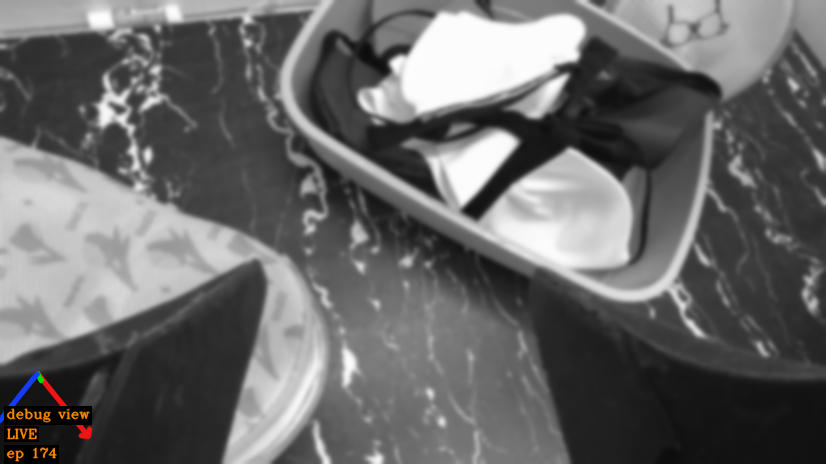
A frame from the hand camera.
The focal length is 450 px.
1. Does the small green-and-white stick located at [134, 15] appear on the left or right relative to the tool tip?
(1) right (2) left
2
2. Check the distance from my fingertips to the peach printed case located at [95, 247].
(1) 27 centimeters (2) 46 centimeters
1
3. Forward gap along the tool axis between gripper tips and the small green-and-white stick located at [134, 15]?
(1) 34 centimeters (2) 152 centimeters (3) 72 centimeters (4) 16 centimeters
1
